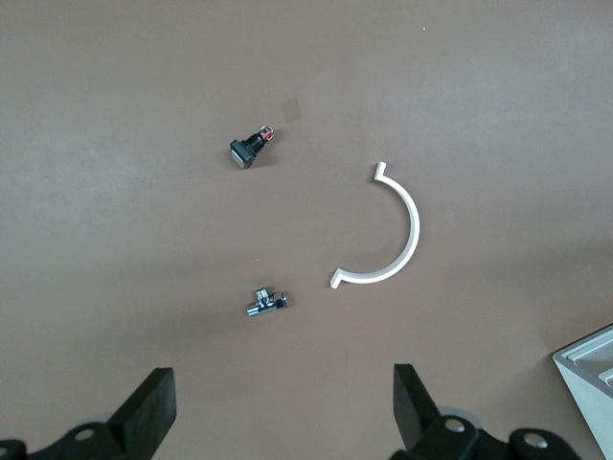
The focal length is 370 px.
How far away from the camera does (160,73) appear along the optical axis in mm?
523

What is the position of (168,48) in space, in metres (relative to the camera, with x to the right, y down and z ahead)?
(-0.199, -0.262, 0.518)

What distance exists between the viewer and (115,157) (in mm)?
540

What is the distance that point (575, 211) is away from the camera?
0.544m

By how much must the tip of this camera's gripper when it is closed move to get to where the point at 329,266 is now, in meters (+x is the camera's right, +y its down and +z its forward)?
(0.041, -0.013, 0.394)

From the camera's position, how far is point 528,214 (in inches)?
21.46

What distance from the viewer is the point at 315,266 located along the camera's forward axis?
0.559m

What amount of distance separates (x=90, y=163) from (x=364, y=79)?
16.37 inches

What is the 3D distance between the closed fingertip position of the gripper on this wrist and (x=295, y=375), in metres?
0.448

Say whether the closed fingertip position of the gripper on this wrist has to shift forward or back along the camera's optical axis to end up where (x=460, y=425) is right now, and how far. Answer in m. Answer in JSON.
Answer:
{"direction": "back", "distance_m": 0.062}

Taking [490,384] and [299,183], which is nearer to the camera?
[299,183]

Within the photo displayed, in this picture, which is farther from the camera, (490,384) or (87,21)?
(490,384)

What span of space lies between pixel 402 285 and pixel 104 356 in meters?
0.478

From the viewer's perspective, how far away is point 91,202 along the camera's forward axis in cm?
54.9

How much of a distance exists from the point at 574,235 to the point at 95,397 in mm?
783

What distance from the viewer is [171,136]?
535 millimetres

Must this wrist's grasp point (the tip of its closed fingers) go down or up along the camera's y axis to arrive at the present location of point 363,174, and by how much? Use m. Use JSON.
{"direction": "up", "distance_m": 0.148}

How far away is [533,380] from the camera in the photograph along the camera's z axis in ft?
1.905

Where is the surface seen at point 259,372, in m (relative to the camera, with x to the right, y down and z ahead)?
(-0.079, 0.217, 0.583)

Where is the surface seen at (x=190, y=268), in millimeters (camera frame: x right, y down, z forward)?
(-181, 52, 561)

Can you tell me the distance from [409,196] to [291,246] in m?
0.185

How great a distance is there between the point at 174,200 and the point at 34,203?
212 mm

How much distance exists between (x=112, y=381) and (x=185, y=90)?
0.464 m

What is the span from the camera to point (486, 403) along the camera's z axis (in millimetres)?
587
